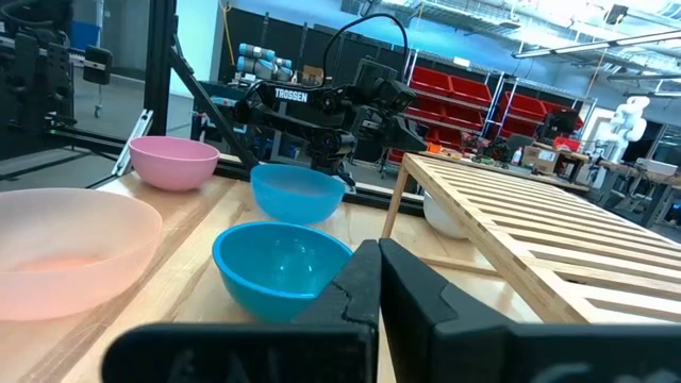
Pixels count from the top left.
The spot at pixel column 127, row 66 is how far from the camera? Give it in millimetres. Estimated at 4454 millimetres.
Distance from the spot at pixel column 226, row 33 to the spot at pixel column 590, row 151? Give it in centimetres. The distance is about 437.1 centimetres.
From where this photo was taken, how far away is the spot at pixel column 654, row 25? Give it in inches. The spot at pixel column 654, row 25 sits about 161.6 inches away.
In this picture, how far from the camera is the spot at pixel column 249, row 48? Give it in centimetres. Approximately 259.0 centimetres.
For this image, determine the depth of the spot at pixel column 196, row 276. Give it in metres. 0.394 metres, roughly.
